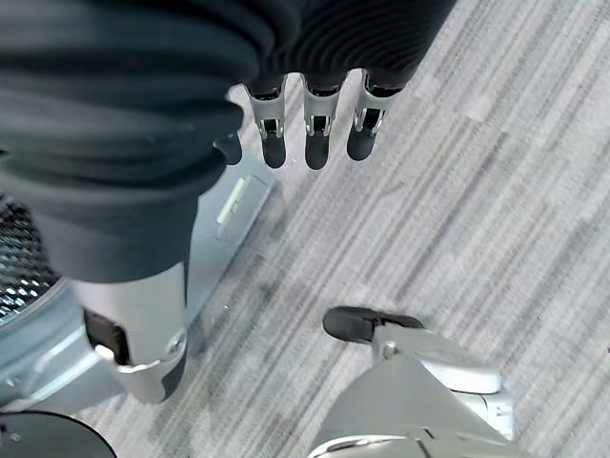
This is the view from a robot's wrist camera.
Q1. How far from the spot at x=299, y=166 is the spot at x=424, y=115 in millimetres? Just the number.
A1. 270

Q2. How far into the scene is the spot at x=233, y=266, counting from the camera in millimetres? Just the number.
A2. 683

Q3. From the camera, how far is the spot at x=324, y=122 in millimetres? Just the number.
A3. 167

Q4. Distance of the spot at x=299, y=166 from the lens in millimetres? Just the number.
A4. 659

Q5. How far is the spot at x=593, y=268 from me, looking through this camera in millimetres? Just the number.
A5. 530

